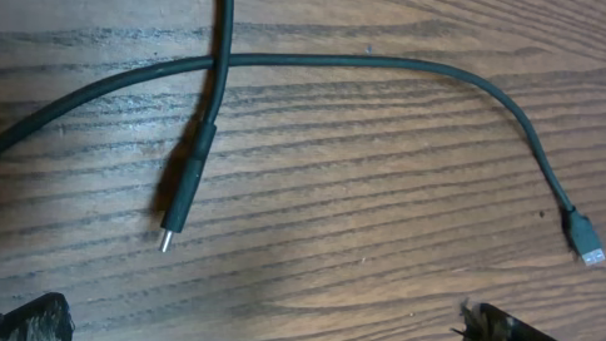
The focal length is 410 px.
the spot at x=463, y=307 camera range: 8.7 in
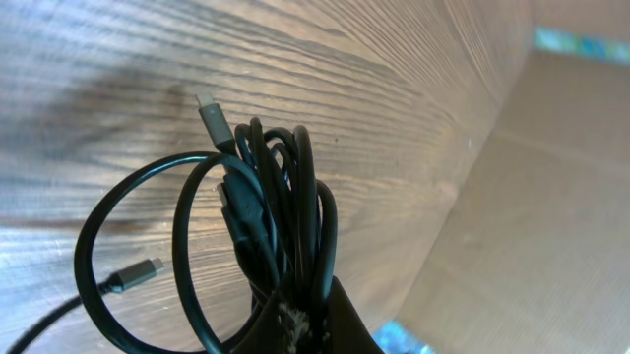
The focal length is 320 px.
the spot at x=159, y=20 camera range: 6.0 in
